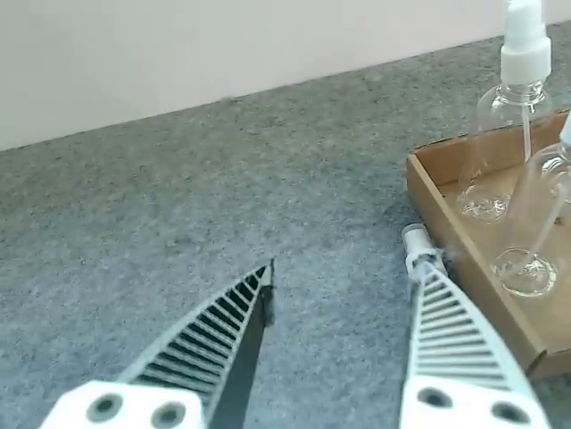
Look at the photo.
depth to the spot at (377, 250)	0.28 meters
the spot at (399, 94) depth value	0.40 meters
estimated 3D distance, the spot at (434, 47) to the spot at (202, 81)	0.26 meters
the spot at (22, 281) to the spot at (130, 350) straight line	0.13 meters
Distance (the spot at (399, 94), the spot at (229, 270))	0.25 meters
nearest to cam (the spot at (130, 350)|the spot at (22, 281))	The spot at (130, 350)
